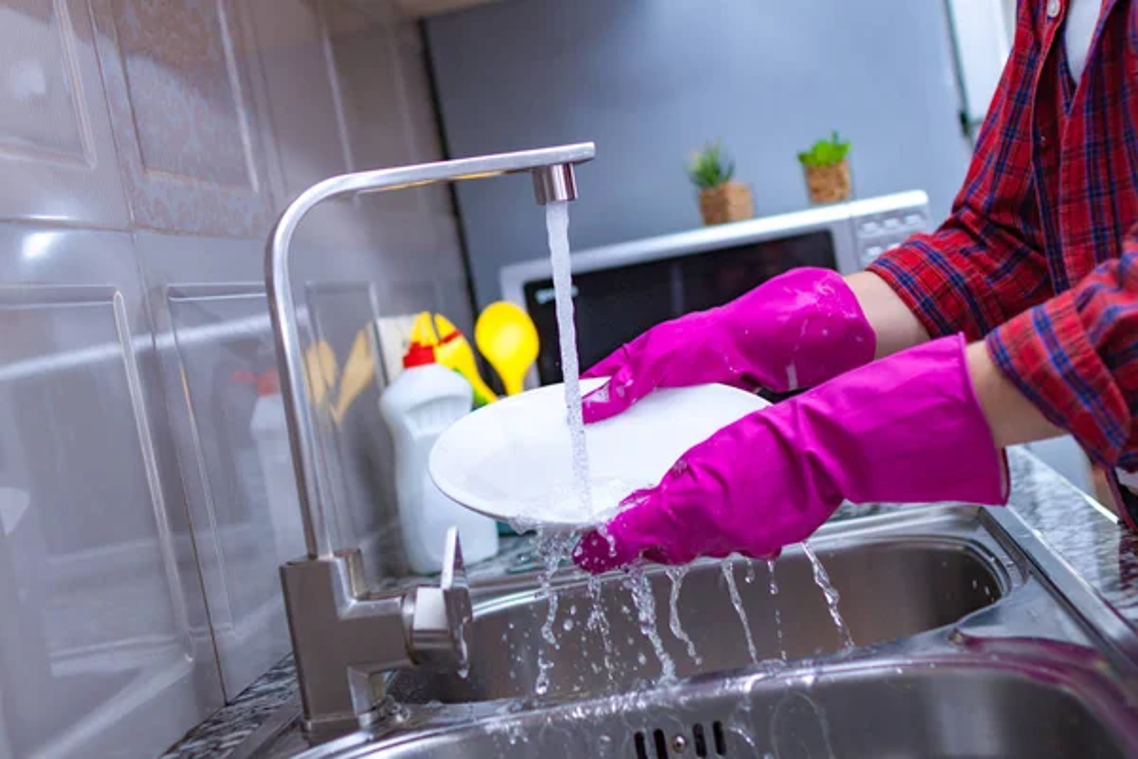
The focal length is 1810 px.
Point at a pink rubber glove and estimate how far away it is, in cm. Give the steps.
Location: (816, 465)
Endpoints: (573, 556), (979, 408)
Span in the image = sqrt((979 - 573)^2 + (556 - 408)^2) = 432 px
Physical span: about 22.4 cm
Depth = focal length * physical span / span in the image = 1810 * 22.4 / 432 = 93.9 cm
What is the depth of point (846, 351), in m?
1.18
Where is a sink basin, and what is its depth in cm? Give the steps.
Location: (714, 627)
Endpoints: (389, 684), (1004, 558)
Span in the image = sqrt((1004 - 389)^2 + (684 - 558)^2) = 628 px
Physical span: about 43.7 cm
Depth = focal length * physical span / span in the image = 1810 * 43.7 / 628 = 126.0 cm
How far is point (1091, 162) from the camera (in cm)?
106.2
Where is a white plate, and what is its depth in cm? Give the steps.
Location: (541, 456)
Endpoints: (435, 482), (765, 407)
Span in the image = sqrt((765 - 435)^2 + (482 - 407)^2) = 338 px
Physical span: about 20.8 cm
Depth = focal length * physical span / span in the image = 1810 * 20.8 / 338 = 111.4 cm
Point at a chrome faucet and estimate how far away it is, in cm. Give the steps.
Location: (334, 575)
Endpoints: (329, 735), (414, 166)
Span in the image = sqrt((414 - 329)^2 + (735 - 166)^2) = 575 px
Physical span: about 31.3 cm
Depth = focal length * physical span / span in the image = 1810 * 31.3 / 575 = 98.5 cm
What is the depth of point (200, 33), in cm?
126.9
